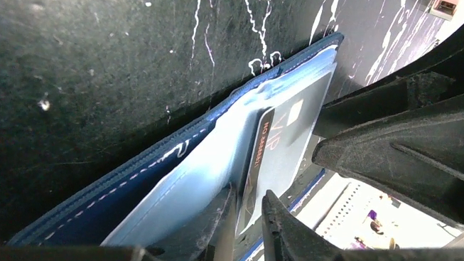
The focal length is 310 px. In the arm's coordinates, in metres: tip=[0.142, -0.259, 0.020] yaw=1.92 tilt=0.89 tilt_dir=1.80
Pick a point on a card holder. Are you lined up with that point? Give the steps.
Card holder: at (82, 222)
Going straight down, the gripper lands at: (246, 190)
Error right in the picture ~ -0.057 m
Error up in the picture ~ 0.063 m (as if seen from straight overhead; perspective puts the point's pixel below the landing spot)
Picture right, in the arm's axes = (cos(yaw), sin(yaw)) = (cos(1.92), sin(1.92)) = (-0.342, 0.940)
Picture up, in the arm's axes = (-sin(yaw), cos(yaw)) = (-0.940, -0.342)
Move = error right * picture right + error up * picture up = -0.057 * (-0.342, 0.940) + 0.063 * (-0.940, -0.342) = (-0.040, -0.075) m
New position = tip + move = (0.142, -0.259) + (-0.040, -0.075) = (0.102, -0.334) m
Distance to move = sqrt((-0.040)**2 + (-0.075)**2) = 0.085 m
Lined up (within 0.02 m)? 0.085 >= 0.02, so no
